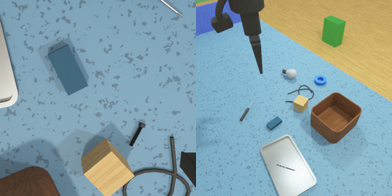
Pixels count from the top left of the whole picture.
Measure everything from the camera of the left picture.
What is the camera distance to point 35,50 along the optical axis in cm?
42.0

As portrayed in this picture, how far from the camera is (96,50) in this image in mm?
431

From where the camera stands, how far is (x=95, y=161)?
426 millimetres

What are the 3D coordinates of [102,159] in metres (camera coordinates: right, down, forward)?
(0.006, 0.081, 0.417)

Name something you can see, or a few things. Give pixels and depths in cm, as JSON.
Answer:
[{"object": "block", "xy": [67, 69], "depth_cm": 41.5}, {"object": "cube", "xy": [106, 168], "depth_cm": 42.1}, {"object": "bolt", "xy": [137, 133], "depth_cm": 45.9}]

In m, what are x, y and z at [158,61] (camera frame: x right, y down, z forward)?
(0.084, -0.050, 0.445)

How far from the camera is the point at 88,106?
448 mm

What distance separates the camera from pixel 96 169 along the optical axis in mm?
419

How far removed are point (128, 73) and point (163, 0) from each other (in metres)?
0.104

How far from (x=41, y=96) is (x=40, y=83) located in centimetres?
1.9

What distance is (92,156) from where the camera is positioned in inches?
17.44

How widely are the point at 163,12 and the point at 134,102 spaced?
128 mm

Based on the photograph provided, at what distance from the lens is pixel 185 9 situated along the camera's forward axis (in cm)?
43.3

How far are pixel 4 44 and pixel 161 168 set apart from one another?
29.0 cm

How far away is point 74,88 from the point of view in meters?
0.422
